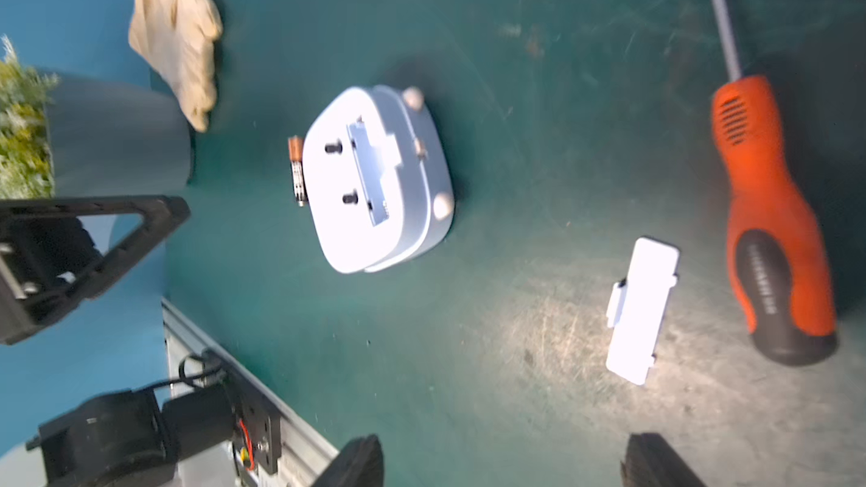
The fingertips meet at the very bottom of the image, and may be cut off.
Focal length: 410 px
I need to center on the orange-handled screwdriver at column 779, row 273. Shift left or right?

Right

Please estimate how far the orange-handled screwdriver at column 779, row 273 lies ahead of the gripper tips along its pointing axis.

4.4 centimetres

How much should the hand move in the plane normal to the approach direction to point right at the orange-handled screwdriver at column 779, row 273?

8.1 centimetres to the right; 2.1 centimetres up

